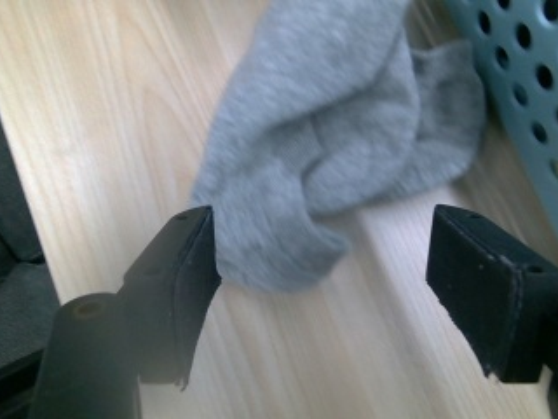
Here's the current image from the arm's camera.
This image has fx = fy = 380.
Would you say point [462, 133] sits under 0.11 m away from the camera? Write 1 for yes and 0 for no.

0

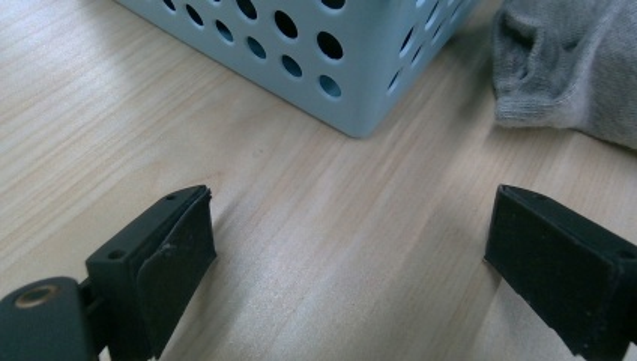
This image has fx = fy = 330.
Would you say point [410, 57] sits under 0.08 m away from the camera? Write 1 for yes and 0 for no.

0

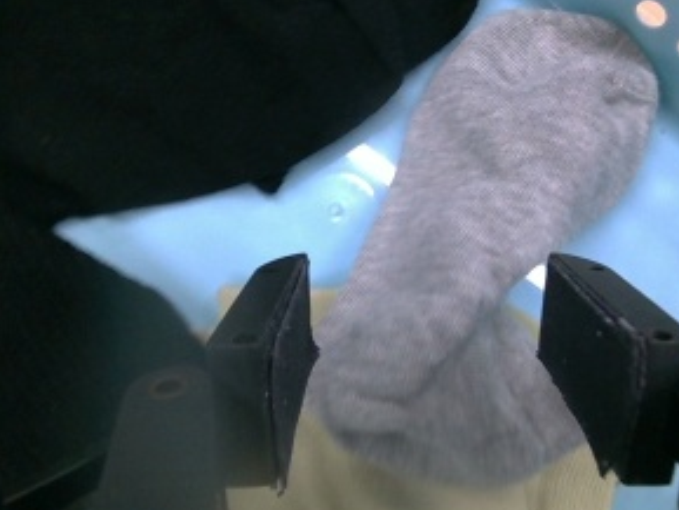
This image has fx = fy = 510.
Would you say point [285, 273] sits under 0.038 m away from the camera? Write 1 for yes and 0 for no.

0

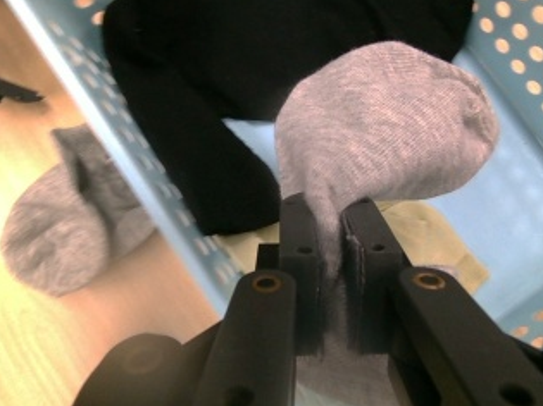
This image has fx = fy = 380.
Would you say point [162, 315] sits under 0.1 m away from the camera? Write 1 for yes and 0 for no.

0

